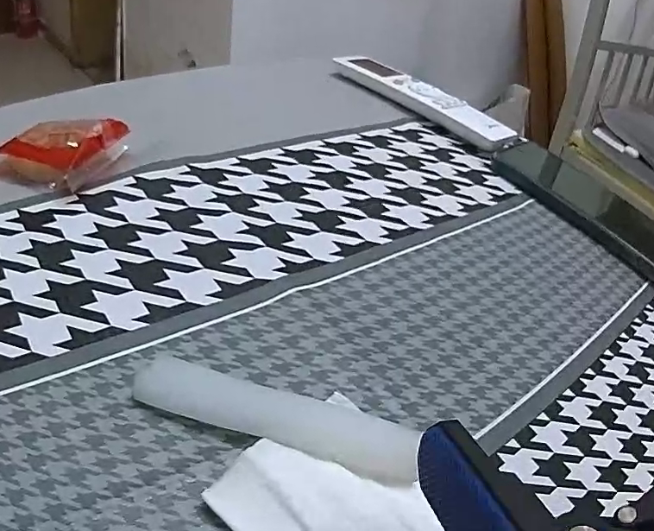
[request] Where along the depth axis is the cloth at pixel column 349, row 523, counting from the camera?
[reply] 155 mm
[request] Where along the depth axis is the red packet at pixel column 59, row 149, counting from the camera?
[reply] 277 mm
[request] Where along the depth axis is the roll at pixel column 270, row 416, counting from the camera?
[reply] 182 mm
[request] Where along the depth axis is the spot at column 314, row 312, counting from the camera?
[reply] 241 mm
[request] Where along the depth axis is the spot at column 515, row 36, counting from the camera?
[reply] 2041 mm
